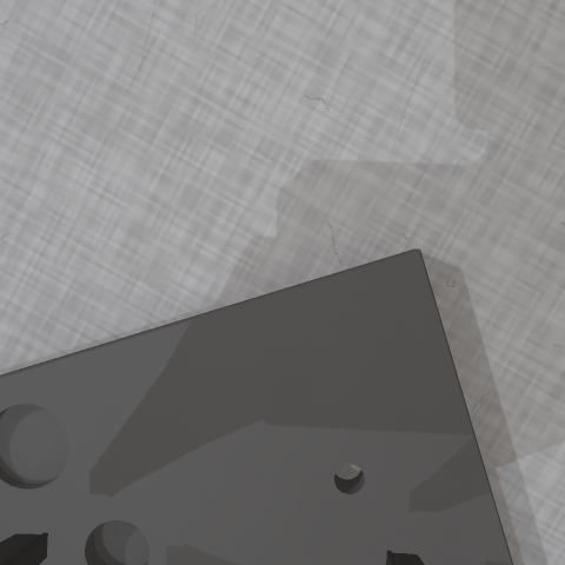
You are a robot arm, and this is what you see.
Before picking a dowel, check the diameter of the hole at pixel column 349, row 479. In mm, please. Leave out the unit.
8
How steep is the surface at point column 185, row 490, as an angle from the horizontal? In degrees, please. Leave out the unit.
0
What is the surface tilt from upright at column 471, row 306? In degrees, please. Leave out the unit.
90
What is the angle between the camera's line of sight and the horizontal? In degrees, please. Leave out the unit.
86
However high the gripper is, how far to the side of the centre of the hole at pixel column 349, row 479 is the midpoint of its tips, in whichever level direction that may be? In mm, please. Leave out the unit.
32
